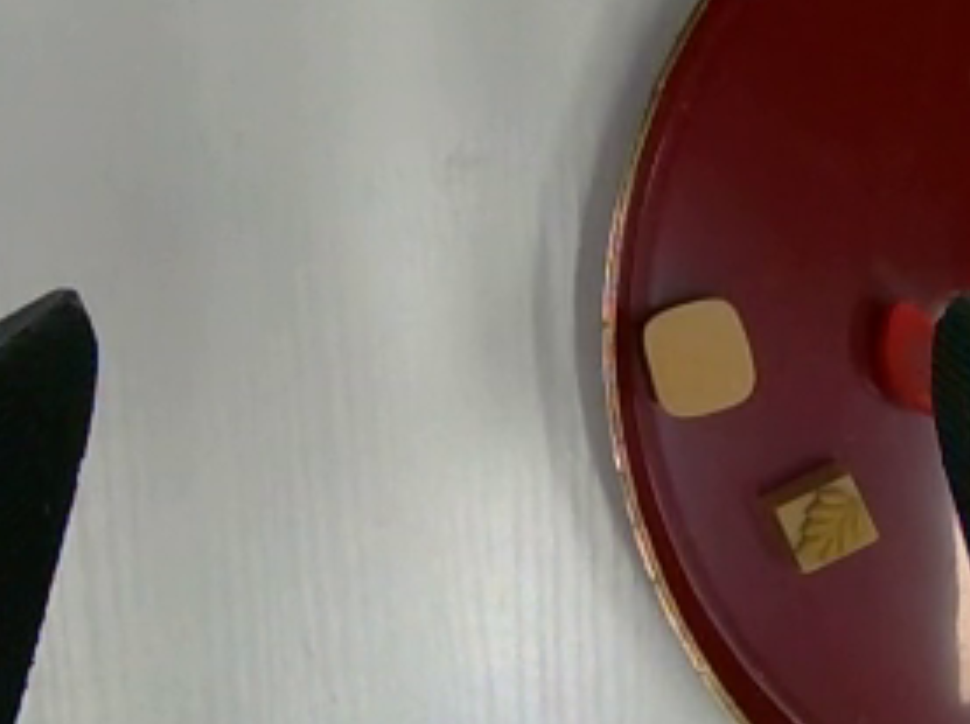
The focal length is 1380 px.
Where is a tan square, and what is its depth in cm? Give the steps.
Location: (702, 355)
Edge pixels: (683, 301), (713, 413)
Size in the image = sqrt((713 - 683)**2 + (413 - 301)**2) = 116 px
Physical size ~ 2.8 cm
Depth = focal length * physical size / size in the image = 1380 * 2.8 / 116 = 33.3 cm
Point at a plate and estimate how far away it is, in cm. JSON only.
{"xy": [961, 96], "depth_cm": 36.2}
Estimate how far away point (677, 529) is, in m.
0.342
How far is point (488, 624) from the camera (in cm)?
34.2
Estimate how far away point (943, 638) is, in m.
0.352
